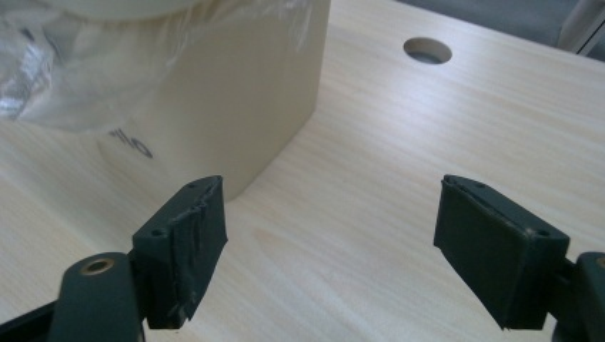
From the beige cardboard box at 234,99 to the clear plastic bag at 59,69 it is 0.070 m.
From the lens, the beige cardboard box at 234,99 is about 0.152 m away.
